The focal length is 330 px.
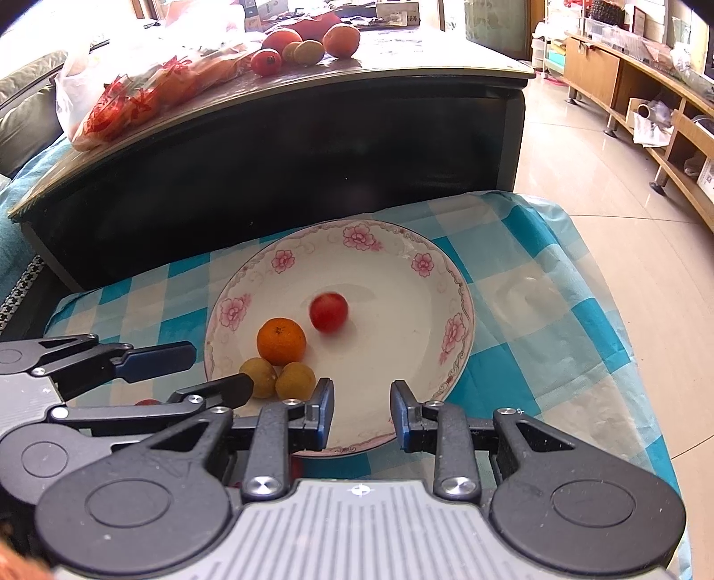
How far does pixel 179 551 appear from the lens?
1.38 inches

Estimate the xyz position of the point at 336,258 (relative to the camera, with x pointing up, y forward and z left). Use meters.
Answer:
(0.043, 0.270, 0.020)

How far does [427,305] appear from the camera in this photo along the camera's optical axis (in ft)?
0.76

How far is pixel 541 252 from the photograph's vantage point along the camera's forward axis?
241 mm

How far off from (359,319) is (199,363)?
137 millimetres

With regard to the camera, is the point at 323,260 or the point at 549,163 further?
the point at 549,163

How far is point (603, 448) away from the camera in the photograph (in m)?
0.15

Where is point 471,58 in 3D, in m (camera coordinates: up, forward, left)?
(0.219, 0.217, -0.096)

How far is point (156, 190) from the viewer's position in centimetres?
26.4

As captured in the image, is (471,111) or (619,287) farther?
(619,287)

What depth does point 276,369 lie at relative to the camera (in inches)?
8.50

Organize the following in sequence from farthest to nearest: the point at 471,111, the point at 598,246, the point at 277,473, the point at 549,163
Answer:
the point at 549,163 → the point at 598,246 → the point at 471,111 → the point at 277,473

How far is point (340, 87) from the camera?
0.21 meters

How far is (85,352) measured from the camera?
129 millimetres

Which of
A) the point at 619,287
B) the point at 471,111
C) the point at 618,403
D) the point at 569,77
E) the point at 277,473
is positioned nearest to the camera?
the point at 277,473

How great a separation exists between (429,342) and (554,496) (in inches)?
6.66

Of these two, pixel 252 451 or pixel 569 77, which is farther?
pixel 569 77

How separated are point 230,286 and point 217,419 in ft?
0.59

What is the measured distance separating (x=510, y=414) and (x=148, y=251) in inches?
14.62

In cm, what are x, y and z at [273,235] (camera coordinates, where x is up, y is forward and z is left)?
(7.6, 32.2, 8.8)

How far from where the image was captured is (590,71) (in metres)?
0.88

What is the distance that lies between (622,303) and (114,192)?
0.83 metres

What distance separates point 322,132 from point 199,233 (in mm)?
162
